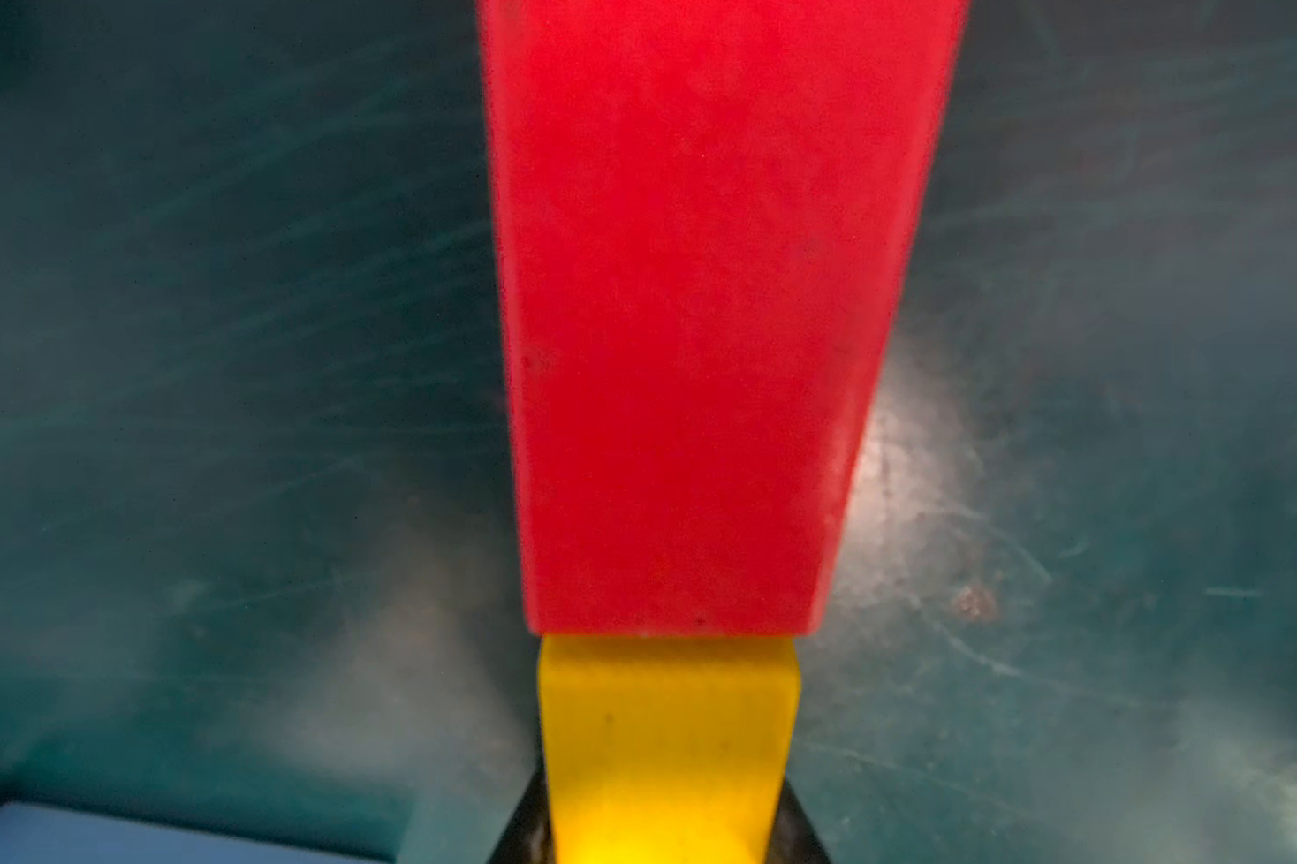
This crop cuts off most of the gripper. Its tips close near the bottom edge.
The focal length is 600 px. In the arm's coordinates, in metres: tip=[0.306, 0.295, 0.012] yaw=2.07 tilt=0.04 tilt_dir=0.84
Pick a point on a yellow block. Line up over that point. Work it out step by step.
Yellow block: pixel (659, 783)
Spot straight below the gripper: (659, 838)
Error right in the picture: about -0.001 m
Error up in the picture: about 0.029 m
Picture right, in the arm's axes = (cos(yaw), sin(yaw)) = (cos(2.07), sin(2.07)) = (-0.479, 0.878)
Picture up, in the arm's axes = (-sin(yaw), cos(yaw)) = (-0.878, -0.479)
Move = error right * picture right + error up * picture up = -0.001 * (-0.479, 0.878) + 0.029 * (-0.878, -0.479) = (-0.025, -0.015) m
New position = tip + move = (0.306, 0.295) + (-0.025, -0.015) = (0.281, 0.280) m
Length of the move = sqrt((-0.025)^2 + (-0.015)^2) = 0.029 m
Lined up before moving (within 0.02 m)? 0.029 >= 0.02, so no
